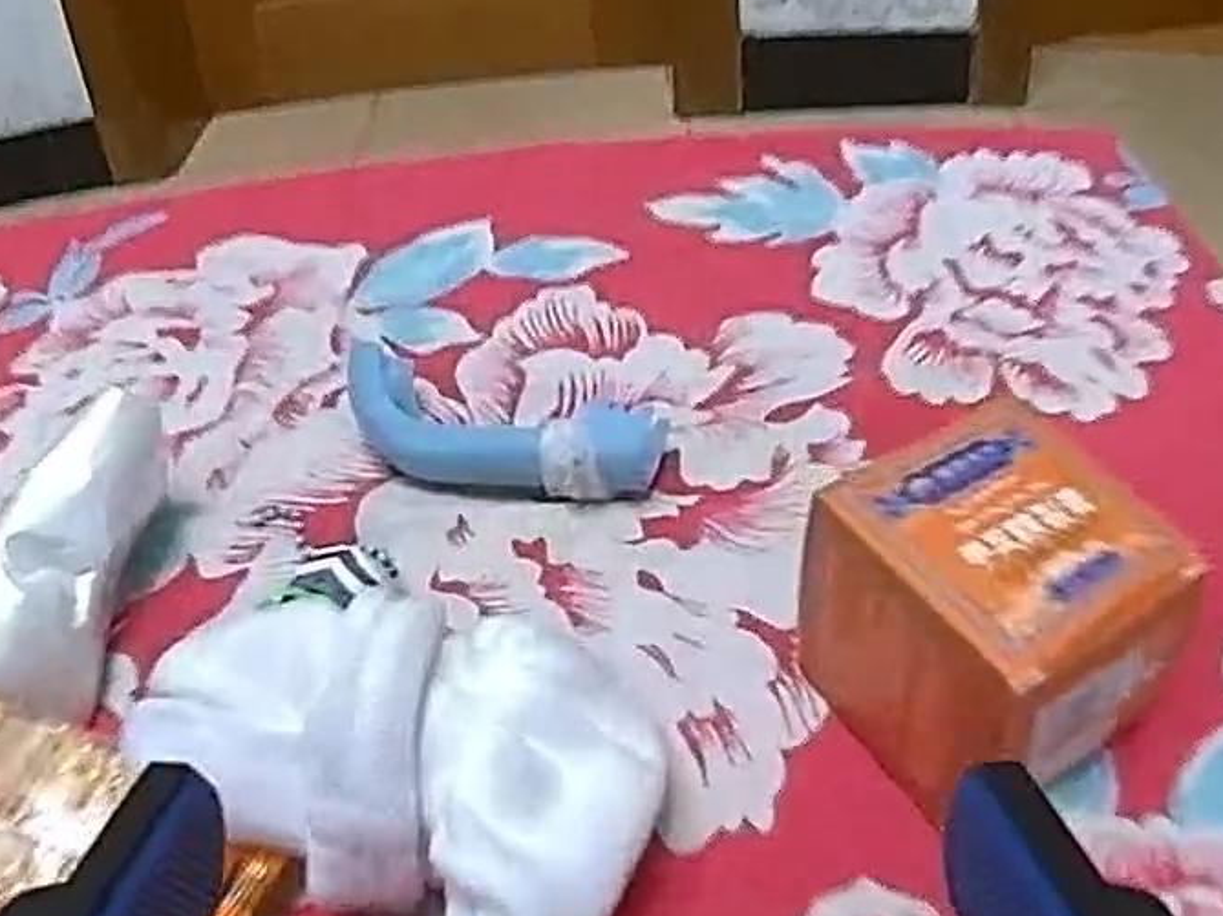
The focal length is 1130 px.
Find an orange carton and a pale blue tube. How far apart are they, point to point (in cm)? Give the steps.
Orange carton: pixel (995, 600), depth ≈ 14.7 cm
Pale blue tube: pixel (609, 452), depth ≈ 22.2 cm
Difference in the image plane ≈ 5.6 cm
Depth difference = 22.2 - 14.7 = 7.5 cm
Total distance = √(difference in the image plane² + depth difference²) = √(5.6² + 7.5²) = 9.4 cm
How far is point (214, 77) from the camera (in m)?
1.720
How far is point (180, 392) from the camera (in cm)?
28.1
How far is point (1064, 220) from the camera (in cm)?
30.3
